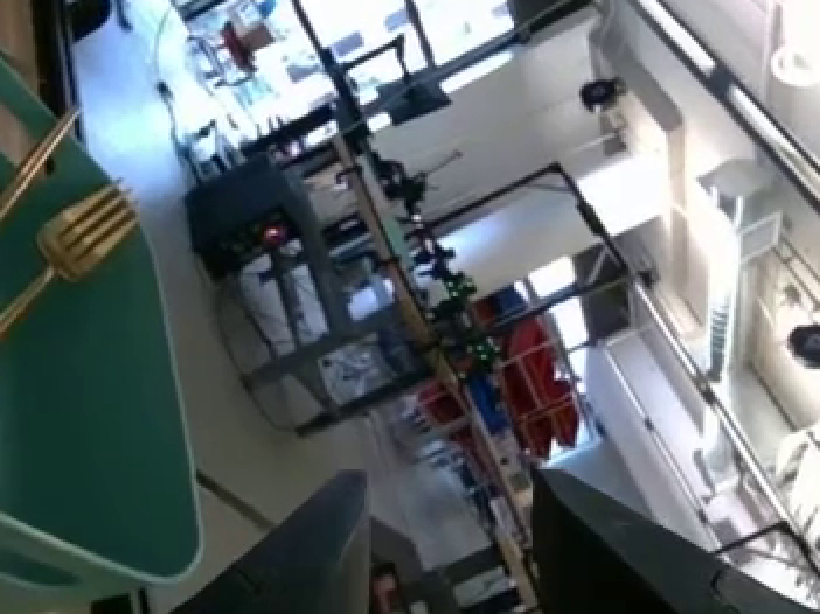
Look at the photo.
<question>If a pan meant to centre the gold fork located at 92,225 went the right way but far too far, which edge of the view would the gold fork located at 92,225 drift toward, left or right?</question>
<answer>right</answer>
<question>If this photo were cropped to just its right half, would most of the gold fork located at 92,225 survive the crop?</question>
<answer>no</answer>
